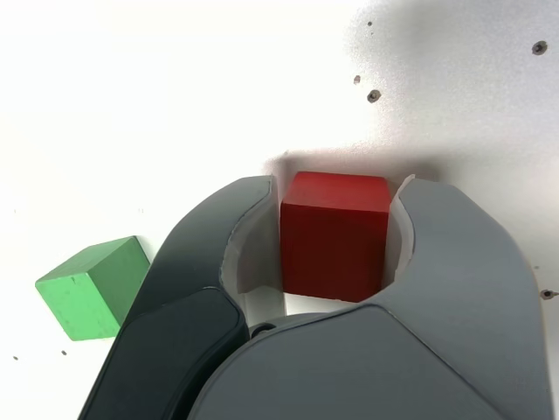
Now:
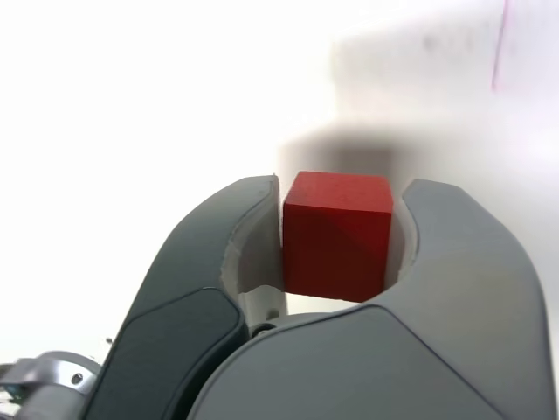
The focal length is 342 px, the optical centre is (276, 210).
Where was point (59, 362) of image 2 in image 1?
out of view
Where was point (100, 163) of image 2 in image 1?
out of view
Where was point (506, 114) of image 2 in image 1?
out of view
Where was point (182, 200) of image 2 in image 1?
out of view
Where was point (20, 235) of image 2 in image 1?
out of view
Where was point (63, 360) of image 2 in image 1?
out of view
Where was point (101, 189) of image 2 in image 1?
out of view
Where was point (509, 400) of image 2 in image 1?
on the gripper
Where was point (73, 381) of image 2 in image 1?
out of view
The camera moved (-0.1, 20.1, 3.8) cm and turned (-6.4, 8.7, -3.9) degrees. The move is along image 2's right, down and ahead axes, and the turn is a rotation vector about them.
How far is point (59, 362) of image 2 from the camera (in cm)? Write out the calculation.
In image 1: out of view, so can't triangulate
Depth by eye ~ 36.3 cm
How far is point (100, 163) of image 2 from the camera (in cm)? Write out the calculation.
In image 1: out of view, so can't triangulate
Depth by eye ~ 25.0 cm
